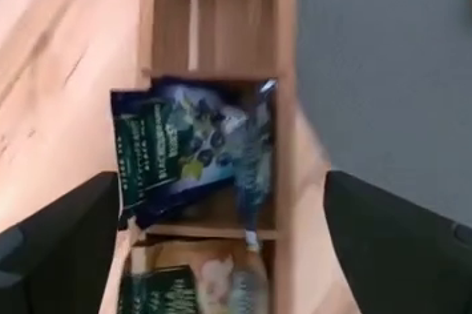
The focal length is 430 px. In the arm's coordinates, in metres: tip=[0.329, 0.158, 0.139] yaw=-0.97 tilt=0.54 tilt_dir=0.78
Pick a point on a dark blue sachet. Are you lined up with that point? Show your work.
Dark blue sachet: at (189, 147)
Where the gripper would land: (230, 195)
Offset right in the image ≈ -0.019 m
Offset up in the image ≈ 0.023 m
Image right, in the arm's axes = (cos(yaw), sin(yaw)) = (cos(-0.97), sin(-0.97)) = (0.565, -0.825)
Image up, in the arm's axes = (-sin(yaw), cos(yaw)) = (0.825, 0.565)
Move = offset right × image right + offset up × image up = -0.019 × (0.565, -0.825) + 0.023 × (0.825, 0.565) = (0.008, 0.029) m
Target = tip + move = (0.329, 0.158) + (0.008, 0.029) = (0.337, 0.187) m
Length of the move = √(0.008² + 0.029²) = 0.030 m
Lined up (within 0.02 m)? 0.030 ≥ 0.02, so no
